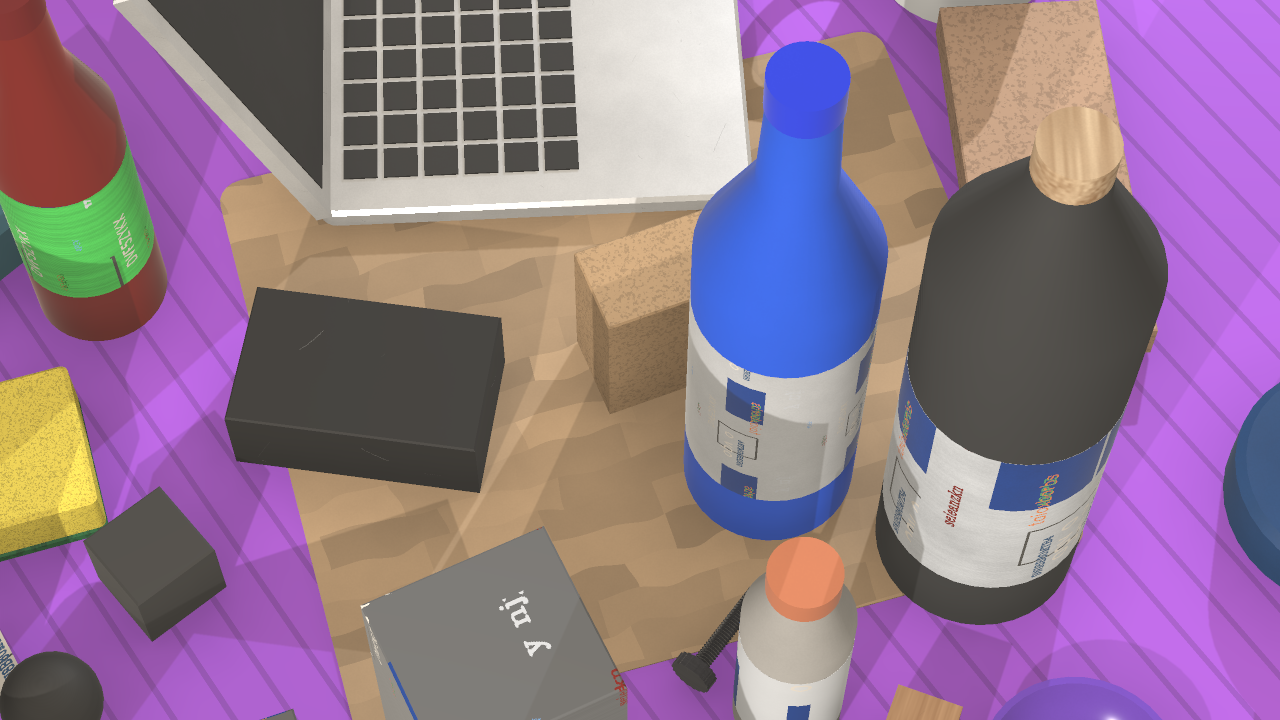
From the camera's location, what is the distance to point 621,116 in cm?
126.0

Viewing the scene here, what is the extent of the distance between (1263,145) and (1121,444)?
0.182 m

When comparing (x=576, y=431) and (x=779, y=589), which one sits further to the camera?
(x=576, y=431)

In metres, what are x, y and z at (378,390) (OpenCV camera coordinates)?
(-0.114, 0.013, 1.153)

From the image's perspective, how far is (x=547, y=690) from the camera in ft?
3.018

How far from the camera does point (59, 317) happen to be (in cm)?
120.2

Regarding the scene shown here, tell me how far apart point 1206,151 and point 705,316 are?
13.89 inches

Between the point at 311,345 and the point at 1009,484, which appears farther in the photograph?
the point at 311,345

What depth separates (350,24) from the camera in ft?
4.213

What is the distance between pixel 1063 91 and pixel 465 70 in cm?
28.7

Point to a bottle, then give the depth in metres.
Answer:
(1018, 374), 0.951 metres

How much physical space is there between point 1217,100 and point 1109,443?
0.309 metres

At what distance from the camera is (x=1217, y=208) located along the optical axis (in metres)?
1.251

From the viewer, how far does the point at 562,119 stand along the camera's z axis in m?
1.258

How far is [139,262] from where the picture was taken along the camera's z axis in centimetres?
118.1

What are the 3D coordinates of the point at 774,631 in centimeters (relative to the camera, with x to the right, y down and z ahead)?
(5.2, 10.5, 102.3)

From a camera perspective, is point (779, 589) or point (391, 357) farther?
point (391, 357)

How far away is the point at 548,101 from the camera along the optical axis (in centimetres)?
126.3
